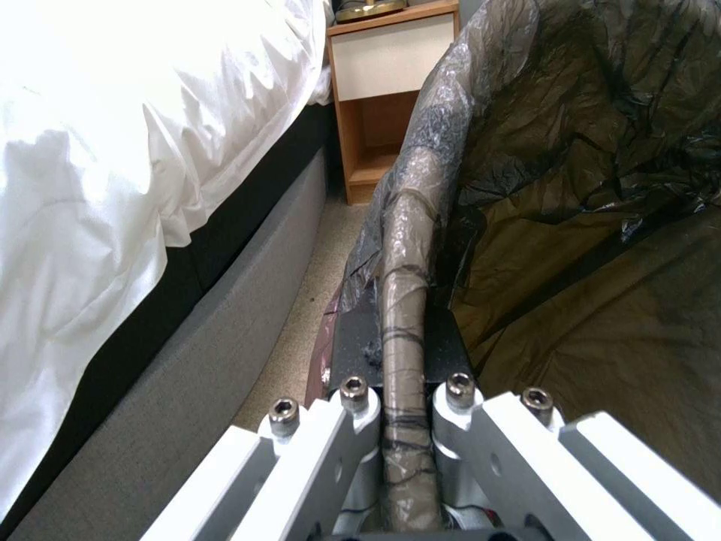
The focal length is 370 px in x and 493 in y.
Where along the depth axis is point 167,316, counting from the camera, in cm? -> 54.7
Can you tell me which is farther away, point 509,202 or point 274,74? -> point 274,74
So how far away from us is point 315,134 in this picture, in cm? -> 106.3
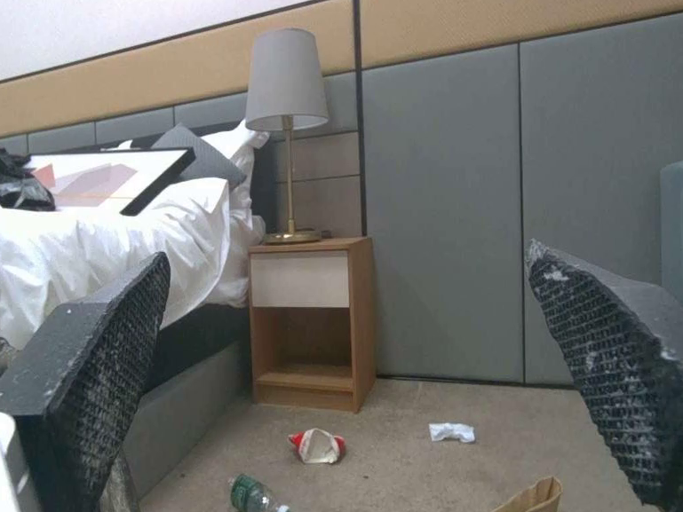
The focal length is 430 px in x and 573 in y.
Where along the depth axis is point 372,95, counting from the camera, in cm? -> 155.5
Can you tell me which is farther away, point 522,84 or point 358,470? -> point 522,84
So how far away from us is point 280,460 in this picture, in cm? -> 114.8
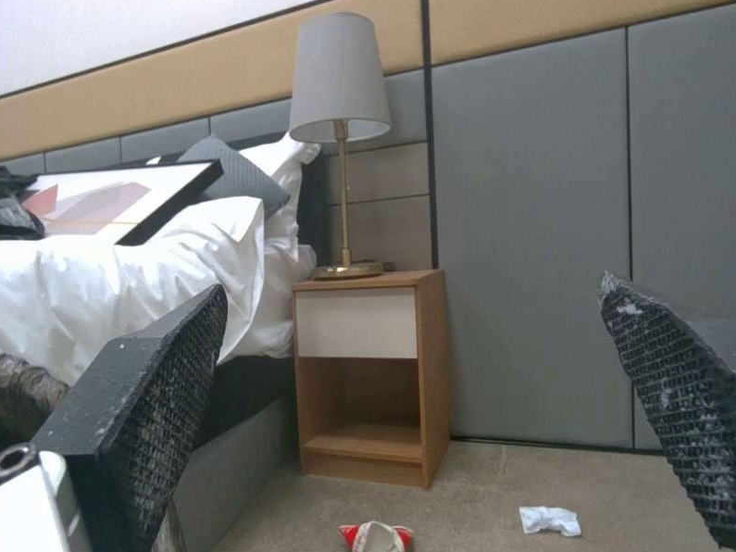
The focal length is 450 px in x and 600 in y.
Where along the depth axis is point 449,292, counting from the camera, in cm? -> 135.9
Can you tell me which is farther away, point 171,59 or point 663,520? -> point 171,59
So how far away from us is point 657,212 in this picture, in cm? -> 116.0
